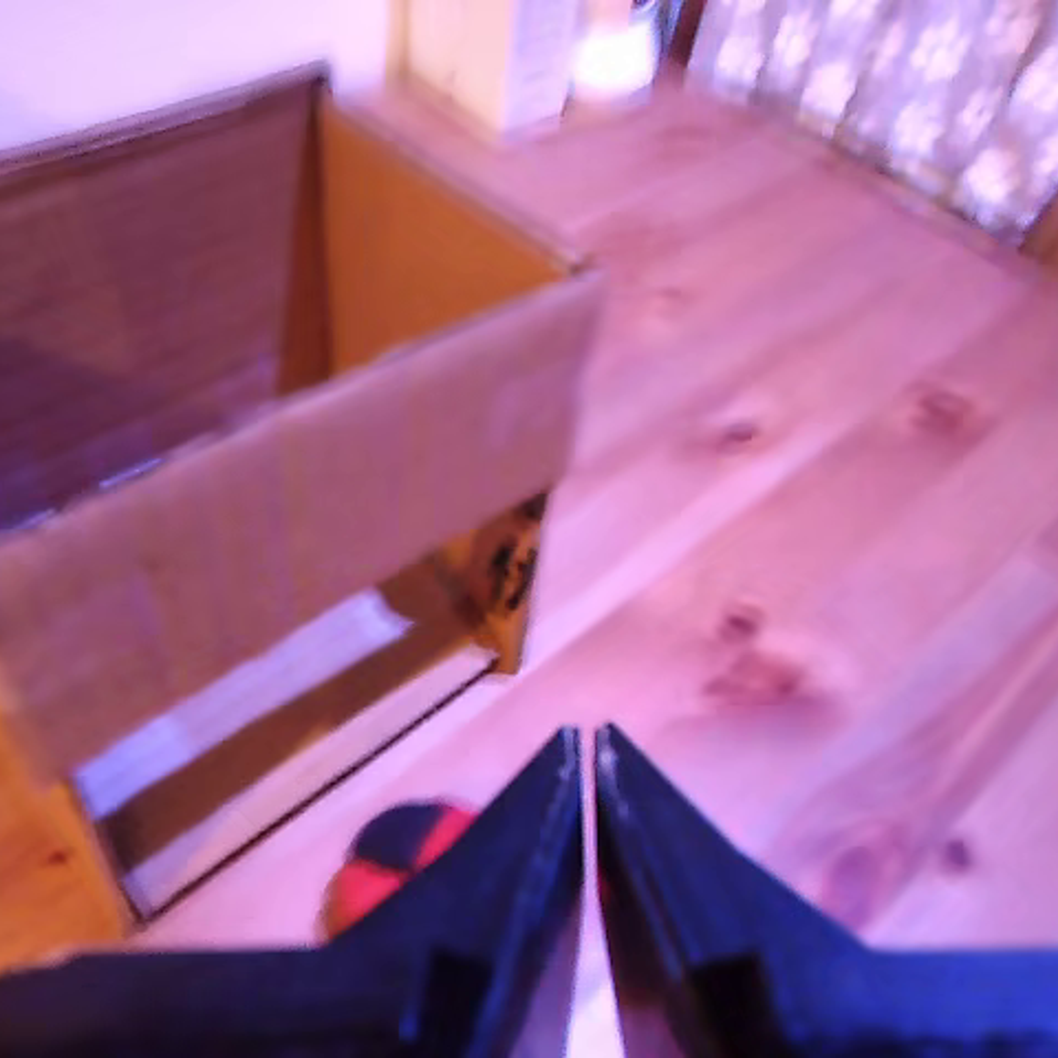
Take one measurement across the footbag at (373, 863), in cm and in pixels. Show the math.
Real size ≈ 4.6 cm
Endpoints: (322, 904), (450, 802)
Size in the image = √((450 - 322)² + (904 - 802)²) = 164 px
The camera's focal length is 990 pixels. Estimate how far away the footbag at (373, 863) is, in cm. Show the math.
Distance = focal length × real size / size in the image = 990 × 4.6 / 164 = 27.8 cm
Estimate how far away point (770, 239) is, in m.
0.562
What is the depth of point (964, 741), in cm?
36.7
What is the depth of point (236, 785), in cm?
31.6
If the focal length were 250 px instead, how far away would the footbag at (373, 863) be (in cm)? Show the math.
Distance = focal length × real size / size in the image = 250 × 4.6 / 164 = 7.0 cm
